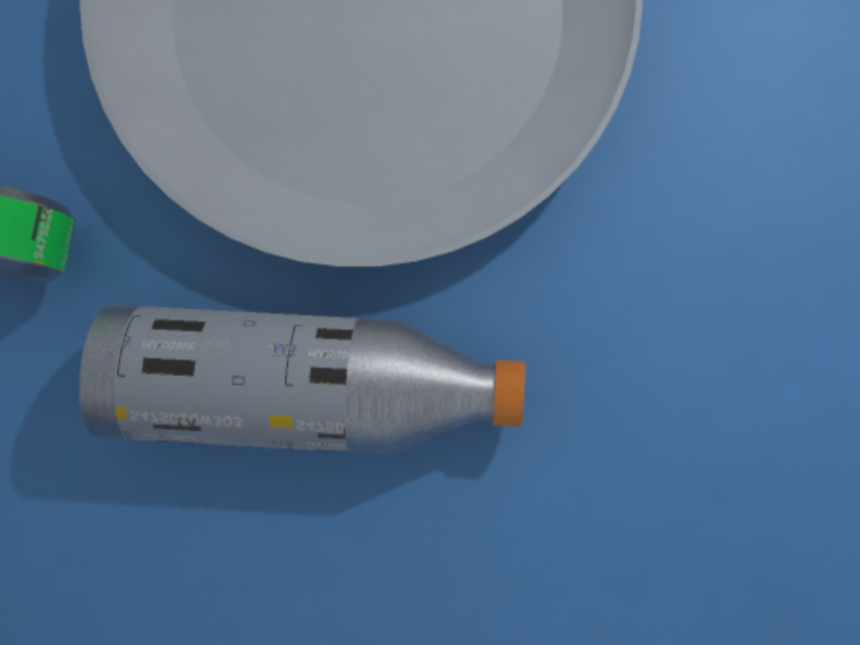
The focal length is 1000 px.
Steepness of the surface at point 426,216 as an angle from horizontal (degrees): 37°
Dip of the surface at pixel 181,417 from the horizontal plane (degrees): 39°
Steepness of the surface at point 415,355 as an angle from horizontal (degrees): 40°
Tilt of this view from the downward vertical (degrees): 5°
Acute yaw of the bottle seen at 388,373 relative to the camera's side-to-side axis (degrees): 3°
